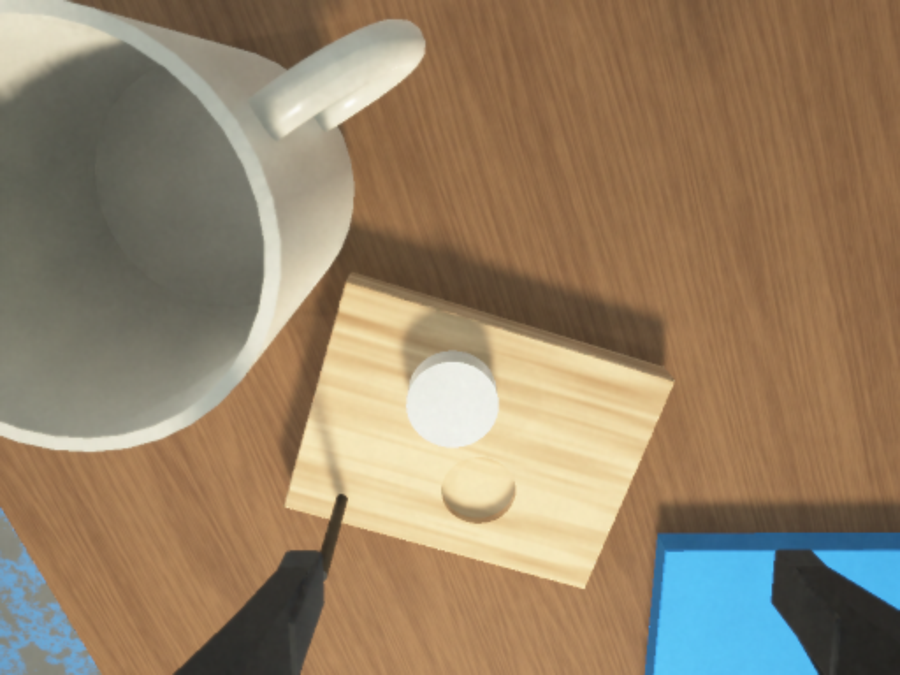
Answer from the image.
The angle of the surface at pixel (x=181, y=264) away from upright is 90 degrees.
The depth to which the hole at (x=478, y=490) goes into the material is 0.4 centimetres.
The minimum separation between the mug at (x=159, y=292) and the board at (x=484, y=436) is 0.7 centimetres.
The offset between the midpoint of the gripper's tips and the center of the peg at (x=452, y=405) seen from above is 2.8 centimetres.
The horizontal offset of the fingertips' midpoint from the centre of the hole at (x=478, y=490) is 2.5 centimetres.
